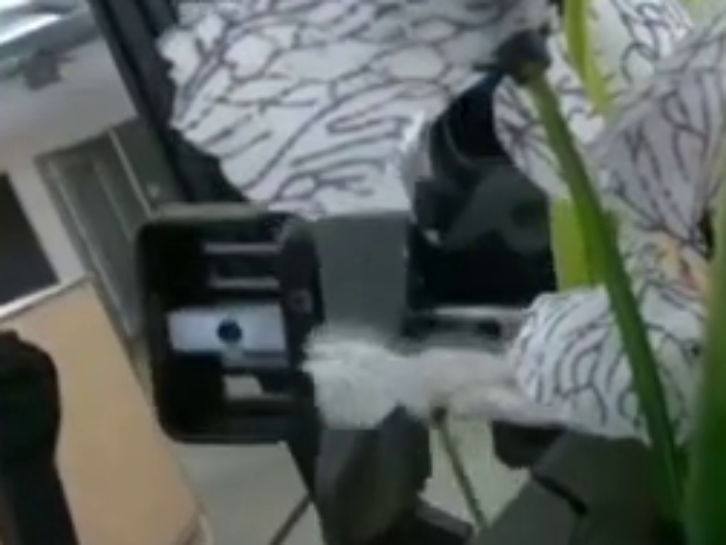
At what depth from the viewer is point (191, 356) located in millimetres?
236

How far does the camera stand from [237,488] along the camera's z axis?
402.0 centimetres

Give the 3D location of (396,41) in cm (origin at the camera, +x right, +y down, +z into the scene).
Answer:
(0.3, -2.0, 8.2)

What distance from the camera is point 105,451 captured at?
3324mm

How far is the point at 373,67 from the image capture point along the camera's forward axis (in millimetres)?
84

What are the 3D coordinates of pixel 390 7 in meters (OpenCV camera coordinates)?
(0.003, -0.023, 0.081)

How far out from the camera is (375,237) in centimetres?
19.5

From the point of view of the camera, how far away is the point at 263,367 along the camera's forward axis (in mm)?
234

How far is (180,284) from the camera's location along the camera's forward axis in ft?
0.780

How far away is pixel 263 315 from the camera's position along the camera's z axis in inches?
9.23

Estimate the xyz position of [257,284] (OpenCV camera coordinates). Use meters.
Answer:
(-0.024, 0.003, 0.235)

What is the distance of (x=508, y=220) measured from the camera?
0.690 feet

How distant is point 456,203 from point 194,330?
70 mm

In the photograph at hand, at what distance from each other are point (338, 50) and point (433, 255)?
133mm
